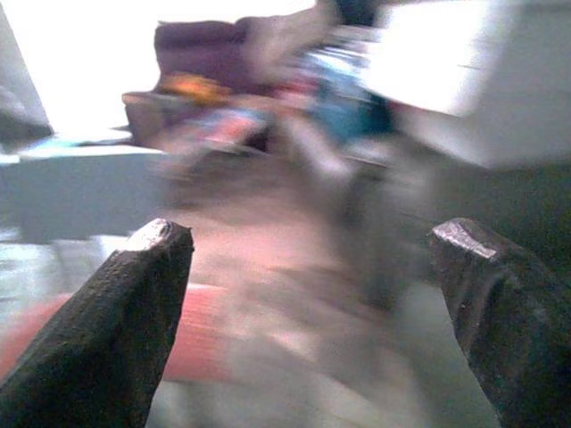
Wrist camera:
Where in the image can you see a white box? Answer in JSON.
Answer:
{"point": [463, 71]}
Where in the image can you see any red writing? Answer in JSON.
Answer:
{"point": null}
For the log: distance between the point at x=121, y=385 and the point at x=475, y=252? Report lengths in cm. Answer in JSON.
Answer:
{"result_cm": 7.6}
